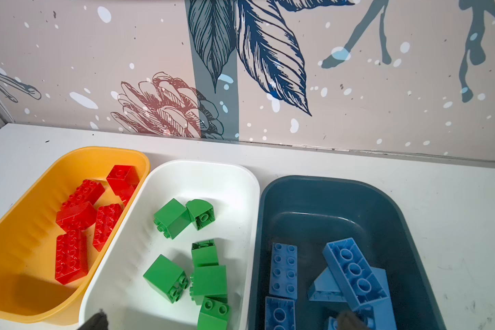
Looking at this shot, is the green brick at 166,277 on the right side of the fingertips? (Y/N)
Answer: N
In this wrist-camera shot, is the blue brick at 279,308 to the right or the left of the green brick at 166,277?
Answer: right
